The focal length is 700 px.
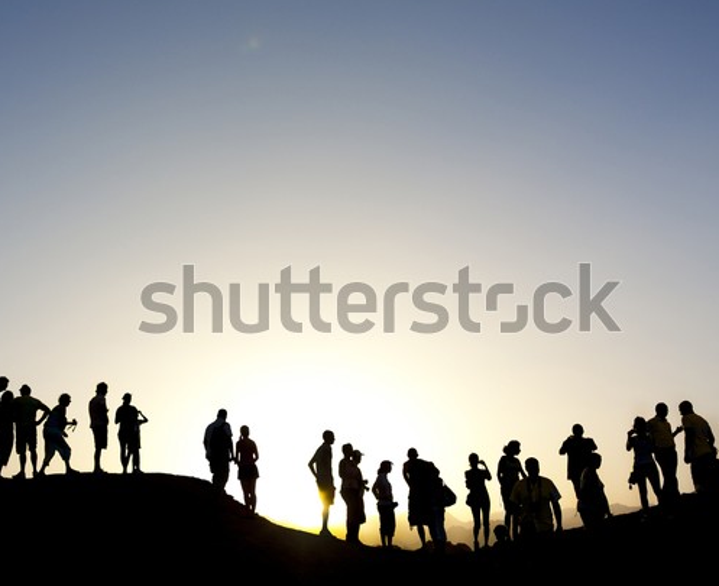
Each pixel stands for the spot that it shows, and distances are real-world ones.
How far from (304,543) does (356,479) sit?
2195mm

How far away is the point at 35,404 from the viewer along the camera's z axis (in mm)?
18114

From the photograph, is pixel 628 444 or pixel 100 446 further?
pixel 100 446

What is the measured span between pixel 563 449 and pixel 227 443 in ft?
27.4

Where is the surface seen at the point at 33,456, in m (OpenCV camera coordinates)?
(-8.32, 4.20, 18.12)

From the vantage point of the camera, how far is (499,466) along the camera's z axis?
17410 mm

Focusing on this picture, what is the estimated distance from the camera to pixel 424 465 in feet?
56.3

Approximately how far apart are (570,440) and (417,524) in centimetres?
445

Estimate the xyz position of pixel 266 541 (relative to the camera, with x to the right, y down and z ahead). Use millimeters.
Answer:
(-2126, 5740, 16089)

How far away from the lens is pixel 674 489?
614 inches

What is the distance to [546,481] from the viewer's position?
14.7 meters

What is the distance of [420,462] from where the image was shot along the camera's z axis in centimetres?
1719

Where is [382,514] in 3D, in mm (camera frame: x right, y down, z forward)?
(609, 5817, 18262)

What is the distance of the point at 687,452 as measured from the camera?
625 inches

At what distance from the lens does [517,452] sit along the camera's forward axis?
17178mm

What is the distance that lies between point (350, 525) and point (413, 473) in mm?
2622

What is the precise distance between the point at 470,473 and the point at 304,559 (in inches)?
193

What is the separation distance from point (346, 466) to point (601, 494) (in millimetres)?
6469

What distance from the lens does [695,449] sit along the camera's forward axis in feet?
51.6
